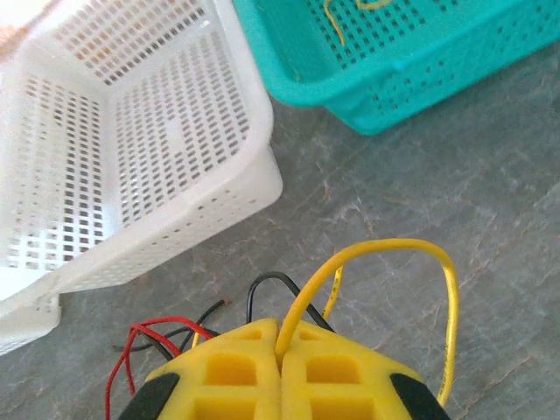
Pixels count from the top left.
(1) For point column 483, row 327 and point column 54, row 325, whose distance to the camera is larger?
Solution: Point column 54, row 325, I'd say.
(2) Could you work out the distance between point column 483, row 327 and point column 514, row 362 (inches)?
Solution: They're about 0.8 inches apart.
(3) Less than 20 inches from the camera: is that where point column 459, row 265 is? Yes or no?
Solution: yes
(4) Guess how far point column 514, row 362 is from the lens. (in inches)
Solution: Estimated at 7.3 inches.
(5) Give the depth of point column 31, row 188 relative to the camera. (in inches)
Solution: I'd say 12.6 inches.
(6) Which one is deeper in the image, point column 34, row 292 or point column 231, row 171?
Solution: It would be point column 34, row 292.
